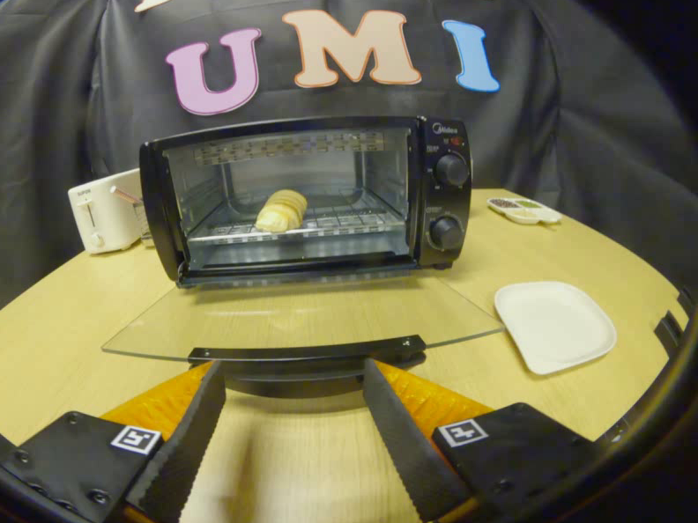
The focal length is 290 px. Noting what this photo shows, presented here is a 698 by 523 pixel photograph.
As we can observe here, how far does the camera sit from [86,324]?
0.227 m

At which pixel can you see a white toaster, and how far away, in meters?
[104, 211], 0.388 meters

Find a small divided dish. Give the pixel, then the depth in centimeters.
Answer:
(523, 209), 56.5 centimeters

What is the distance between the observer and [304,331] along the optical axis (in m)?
0.256

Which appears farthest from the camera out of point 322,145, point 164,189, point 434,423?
point 322,145

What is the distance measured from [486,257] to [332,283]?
24.5 centimetres

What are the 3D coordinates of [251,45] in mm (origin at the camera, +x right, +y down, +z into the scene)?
(-227, -683, 538)

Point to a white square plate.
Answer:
(553, 326)

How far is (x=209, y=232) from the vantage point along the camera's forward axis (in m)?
0.323

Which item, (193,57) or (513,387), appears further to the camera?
(193,57)

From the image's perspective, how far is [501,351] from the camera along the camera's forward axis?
23.1 centimetres

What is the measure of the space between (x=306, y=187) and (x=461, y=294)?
33.0 centimetres

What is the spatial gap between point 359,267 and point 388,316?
73 millimetres

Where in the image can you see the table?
(42, 339)

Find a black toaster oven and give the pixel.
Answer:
(307,198)

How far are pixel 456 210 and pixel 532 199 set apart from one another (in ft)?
2.552

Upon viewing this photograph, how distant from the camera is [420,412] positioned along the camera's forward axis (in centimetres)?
9.5

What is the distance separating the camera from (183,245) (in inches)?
10.82

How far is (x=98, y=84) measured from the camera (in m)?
0.490

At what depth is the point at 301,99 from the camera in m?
0.644

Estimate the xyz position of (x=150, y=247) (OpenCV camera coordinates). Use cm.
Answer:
(-36.6, -2.7, 44.5)

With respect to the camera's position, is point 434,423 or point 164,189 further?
point 164,189
